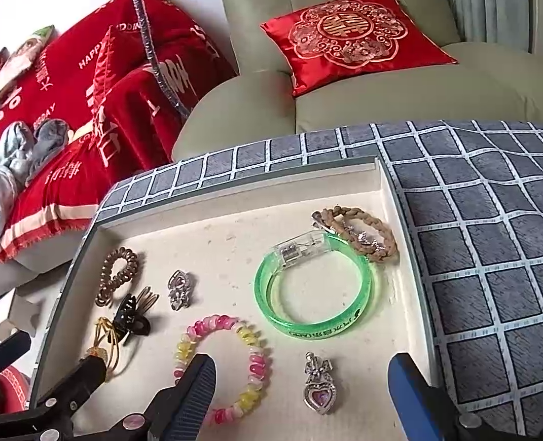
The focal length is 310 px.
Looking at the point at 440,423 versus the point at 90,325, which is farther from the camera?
the point at 90,325

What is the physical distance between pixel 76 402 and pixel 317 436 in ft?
0.440

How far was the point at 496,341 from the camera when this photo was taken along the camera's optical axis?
0.453 ft

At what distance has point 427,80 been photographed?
0.566m

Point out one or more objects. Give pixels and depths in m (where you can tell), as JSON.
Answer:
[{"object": "green translucent bangle", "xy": [319, 289]}, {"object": "blue-grey checked cloth", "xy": [538, 263], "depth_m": 0.159}, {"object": "heart-shaped pendant", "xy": [319, 385], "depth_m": 0.152}, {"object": "pink-and-yellow bead bracelet", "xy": [223, 369]}, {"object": "braided tan bracelet", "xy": [359, 233]}]

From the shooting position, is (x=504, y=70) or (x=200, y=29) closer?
(x=504, y=70)

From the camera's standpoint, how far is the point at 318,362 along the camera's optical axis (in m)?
0.162

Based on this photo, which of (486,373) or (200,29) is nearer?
(486,373)

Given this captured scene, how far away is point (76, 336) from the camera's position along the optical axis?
0.785 feet

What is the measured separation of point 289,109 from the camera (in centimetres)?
64.2

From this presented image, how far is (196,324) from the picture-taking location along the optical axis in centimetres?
20.1

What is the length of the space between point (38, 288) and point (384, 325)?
182.2 centimetres

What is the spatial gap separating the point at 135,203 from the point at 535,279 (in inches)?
16.26

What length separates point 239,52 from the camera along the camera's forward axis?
973mm

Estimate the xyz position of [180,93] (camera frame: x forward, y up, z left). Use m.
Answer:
(0.960, 0.437, 0.307)

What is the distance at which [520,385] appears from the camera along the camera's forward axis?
114mm

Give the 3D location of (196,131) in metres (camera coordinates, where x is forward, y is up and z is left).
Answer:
(0.615, 0.188, 0.154)

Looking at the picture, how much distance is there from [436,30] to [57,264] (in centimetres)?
171.6
